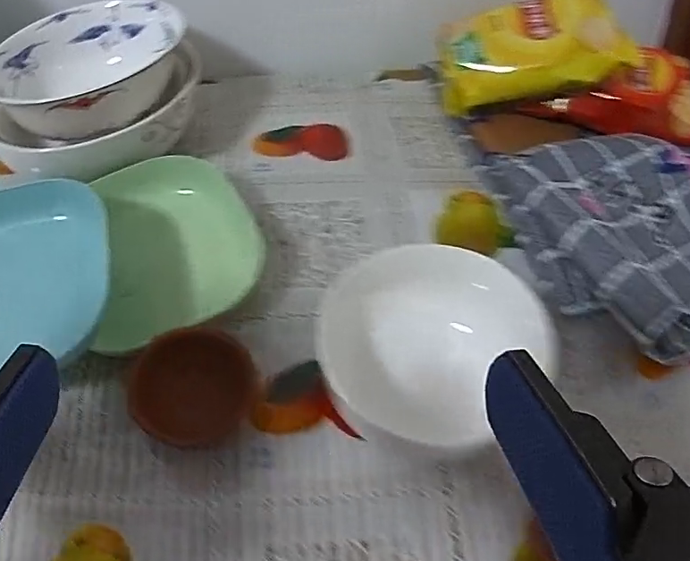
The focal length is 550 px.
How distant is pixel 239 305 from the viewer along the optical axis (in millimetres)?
348

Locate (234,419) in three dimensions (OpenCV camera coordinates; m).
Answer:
(-0.055, 0.073, 0.275)

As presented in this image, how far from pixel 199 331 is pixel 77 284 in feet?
0.26

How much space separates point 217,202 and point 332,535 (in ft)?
0.79

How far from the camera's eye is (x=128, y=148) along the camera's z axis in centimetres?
36.6

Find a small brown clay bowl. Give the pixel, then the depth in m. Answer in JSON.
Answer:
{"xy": [191, 386], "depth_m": 0.300}

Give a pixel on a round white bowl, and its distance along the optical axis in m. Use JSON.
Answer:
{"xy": [431, 352], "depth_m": 0.329}

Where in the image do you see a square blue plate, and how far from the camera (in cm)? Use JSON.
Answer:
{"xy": [7, 279], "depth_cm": 30.5}

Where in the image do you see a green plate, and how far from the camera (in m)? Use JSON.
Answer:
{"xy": [181, 252], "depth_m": 0.368}

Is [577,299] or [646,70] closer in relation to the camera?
[577,299]

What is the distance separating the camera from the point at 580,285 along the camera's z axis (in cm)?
33.9

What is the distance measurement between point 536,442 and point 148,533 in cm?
23.3

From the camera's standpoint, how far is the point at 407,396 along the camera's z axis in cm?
31.1

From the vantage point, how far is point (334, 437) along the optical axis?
0.30 m

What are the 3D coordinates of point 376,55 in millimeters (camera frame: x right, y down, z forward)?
(37, -234, 545)

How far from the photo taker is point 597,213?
1.178 ft

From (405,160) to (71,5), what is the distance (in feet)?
1.17

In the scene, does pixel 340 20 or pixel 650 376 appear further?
pixel 340 20

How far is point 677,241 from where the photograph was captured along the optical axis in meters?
0.36

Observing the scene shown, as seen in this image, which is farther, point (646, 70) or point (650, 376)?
point (646, 70)

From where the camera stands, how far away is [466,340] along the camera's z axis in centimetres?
31.8
